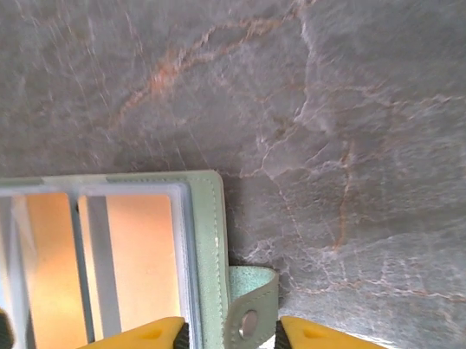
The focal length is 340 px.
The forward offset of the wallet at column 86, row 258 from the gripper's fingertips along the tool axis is 2.6 inches.
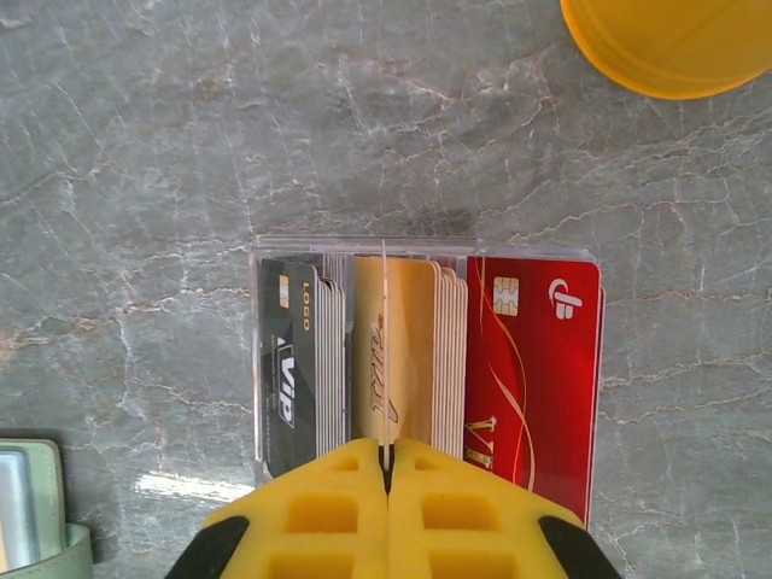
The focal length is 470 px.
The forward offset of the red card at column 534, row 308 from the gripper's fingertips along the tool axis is 1.7 inches.
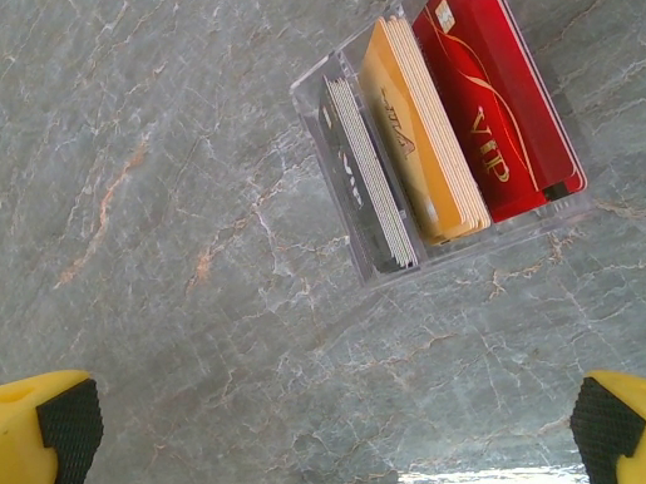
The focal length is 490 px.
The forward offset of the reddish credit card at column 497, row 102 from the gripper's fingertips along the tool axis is 4.0 inches.
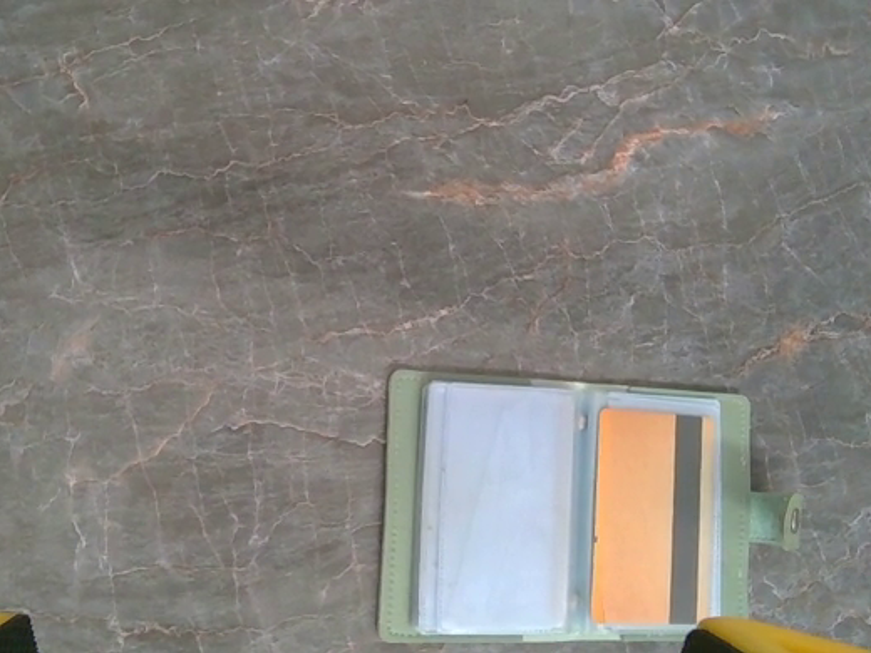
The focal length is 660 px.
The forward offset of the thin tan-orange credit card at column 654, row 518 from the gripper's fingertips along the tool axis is 6.0 inches.
